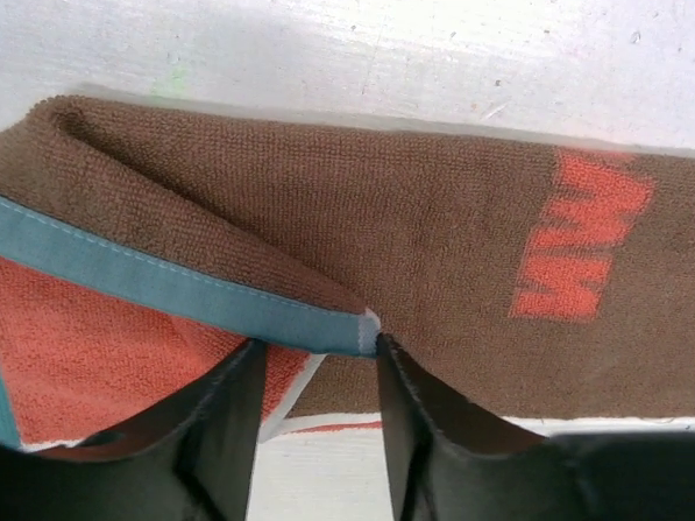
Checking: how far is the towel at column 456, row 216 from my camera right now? 0.157 metres.
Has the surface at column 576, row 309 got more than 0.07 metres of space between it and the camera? yes
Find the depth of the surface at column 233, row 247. Roughly 0.131 metres.
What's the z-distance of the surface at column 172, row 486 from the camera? I'd estimate 0.060 metres.
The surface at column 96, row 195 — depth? That's 0.120 metres.
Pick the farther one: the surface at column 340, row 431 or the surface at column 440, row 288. The surface at column 340, row 431 is deeper.
